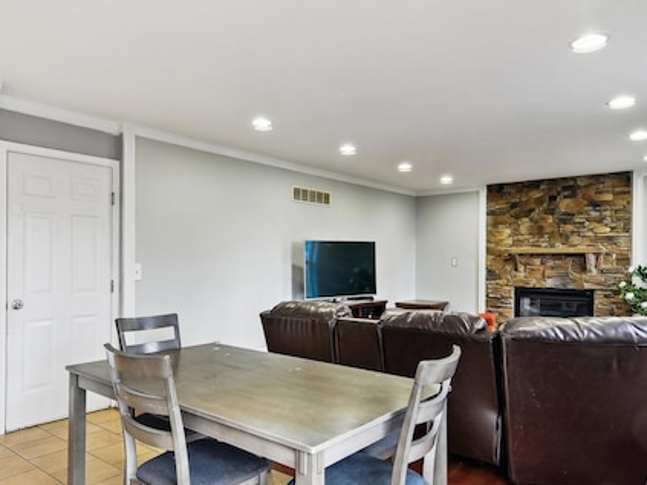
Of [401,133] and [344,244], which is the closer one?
[401,133]

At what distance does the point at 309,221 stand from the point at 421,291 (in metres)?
2.95

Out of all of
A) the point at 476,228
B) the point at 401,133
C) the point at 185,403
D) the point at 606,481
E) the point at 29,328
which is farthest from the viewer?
the point at 476,228

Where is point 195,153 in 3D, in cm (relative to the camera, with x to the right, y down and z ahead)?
(-123, -84, 472)

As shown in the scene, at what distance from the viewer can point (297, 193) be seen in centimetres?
596

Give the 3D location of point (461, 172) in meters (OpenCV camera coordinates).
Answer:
(1.73, -0.88, 6.48)

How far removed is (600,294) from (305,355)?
195 inches

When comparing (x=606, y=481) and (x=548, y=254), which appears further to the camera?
(x=548, y=254)

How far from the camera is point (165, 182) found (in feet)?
14.6

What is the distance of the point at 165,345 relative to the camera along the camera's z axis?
2825 mm

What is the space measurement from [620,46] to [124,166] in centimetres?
350

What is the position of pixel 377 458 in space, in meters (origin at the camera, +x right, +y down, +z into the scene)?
(0.22, 0.89, 2.03)

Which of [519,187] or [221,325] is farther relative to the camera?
[519,187]

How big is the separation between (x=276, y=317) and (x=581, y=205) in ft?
16.8

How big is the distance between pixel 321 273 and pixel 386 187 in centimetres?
219

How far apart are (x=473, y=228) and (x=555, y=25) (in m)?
5.49

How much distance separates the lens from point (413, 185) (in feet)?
25.2

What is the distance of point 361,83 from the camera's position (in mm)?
3236

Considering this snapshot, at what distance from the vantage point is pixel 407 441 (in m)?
1.60

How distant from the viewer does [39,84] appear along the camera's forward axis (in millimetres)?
3175

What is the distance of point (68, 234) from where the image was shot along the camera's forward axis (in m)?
3.78

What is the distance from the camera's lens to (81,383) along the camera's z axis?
2178 mm

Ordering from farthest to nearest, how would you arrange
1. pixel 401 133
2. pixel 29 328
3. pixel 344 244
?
1. pixel 344 244
2. pixel 401 133
3. pixel 29 328
